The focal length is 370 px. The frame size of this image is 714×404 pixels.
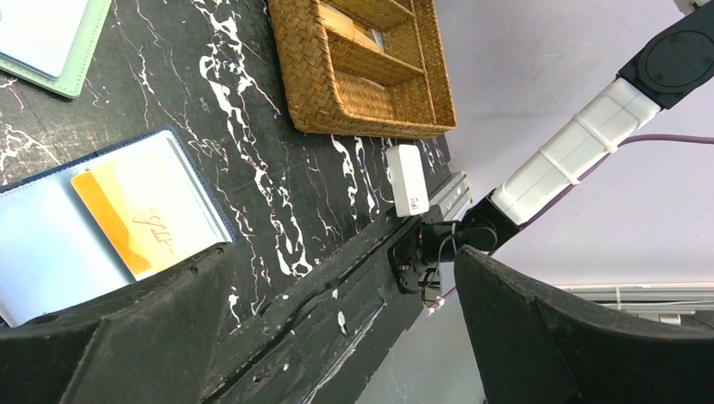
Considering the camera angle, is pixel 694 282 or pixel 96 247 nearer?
pixel 96 247

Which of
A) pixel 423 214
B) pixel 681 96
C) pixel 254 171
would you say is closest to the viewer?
pixel 254 171

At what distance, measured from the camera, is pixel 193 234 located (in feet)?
0.823

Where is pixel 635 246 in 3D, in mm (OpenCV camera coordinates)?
(522, 84, 699)

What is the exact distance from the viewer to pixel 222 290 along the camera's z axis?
0.441 ft

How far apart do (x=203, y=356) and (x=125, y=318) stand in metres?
0.048

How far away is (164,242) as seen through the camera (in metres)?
0.235

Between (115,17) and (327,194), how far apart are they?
24.3 cm

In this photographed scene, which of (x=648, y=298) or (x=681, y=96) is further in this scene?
(x=648, y=298)

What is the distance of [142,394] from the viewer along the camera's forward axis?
0.083 metres

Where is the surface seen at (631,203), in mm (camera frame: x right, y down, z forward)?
(499, 3, 680)

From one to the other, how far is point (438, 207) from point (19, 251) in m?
0.578

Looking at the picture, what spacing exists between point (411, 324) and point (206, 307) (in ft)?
1.486

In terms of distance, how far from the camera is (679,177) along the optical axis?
636mm

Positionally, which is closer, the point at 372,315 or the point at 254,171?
the point at 254,171

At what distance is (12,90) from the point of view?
198 millimetres

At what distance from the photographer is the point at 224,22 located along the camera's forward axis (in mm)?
330

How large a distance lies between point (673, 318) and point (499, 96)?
51.6 cm

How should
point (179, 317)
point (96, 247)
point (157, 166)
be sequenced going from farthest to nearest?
point (157, 166)
point (96, 247)
point (179, 317)

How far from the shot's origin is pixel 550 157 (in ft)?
1.467

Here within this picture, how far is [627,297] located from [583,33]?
491 mm

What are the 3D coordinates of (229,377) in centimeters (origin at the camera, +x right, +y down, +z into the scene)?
(-9.9, 13.7, 28.4)

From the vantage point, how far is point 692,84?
0.366 meters
